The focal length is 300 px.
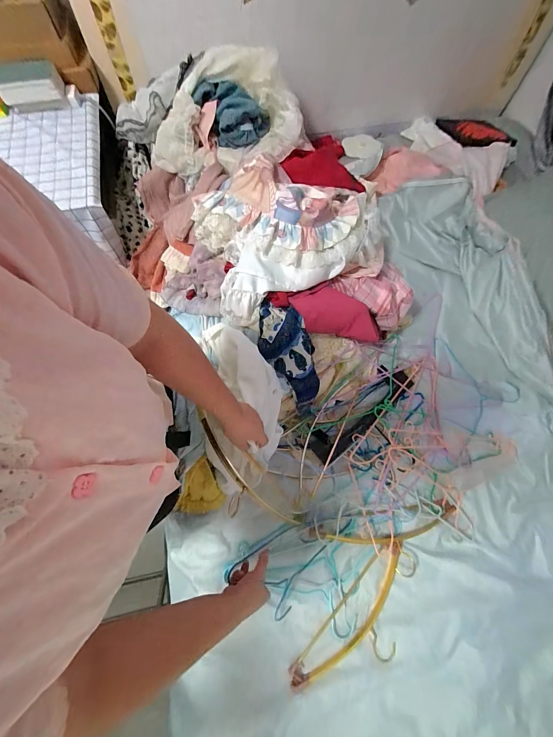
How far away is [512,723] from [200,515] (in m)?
0.713

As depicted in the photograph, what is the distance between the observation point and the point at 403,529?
711 millimetres

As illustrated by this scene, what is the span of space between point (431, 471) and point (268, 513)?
41.4 centimetres

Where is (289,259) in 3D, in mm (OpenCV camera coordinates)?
(31, -259, 707)

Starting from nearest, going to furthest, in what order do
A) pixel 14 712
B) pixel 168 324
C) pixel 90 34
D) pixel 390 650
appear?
pixel 14 712 < pixel 168 324 < pixel 390 650 < pixel 90 34

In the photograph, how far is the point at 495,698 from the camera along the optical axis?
22.50 inches

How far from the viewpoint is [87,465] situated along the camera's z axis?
213mm

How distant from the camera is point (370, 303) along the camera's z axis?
0.782 m

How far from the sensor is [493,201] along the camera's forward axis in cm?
104.3

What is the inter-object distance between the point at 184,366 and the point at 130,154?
885 millimetres

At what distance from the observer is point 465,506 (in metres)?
0.725

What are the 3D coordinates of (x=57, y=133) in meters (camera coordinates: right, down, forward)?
(-0.578, -0.618, 0.783)

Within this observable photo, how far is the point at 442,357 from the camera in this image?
2.767ft

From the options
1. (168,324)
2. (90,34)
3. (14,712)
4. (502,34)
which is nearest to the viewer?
(14,712)

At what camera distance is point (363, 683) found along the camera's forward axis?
0.602m

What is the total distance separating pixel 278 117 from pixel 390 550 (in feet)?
3.840

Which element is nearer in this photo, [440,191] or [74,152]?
[74,152]

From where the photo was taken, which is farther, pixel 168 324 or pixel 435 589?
pixel 435 589

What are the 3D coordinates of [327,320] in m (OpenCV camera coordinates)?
(0.123, -0.116, 0.725)

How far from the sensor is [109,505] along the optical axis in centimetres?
23.1

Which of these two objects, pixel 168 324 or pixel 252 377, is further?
pixel 252 377

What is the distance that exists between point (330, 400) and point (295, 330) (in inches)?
9.11

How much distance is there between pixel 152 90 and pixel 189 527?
3.656ft
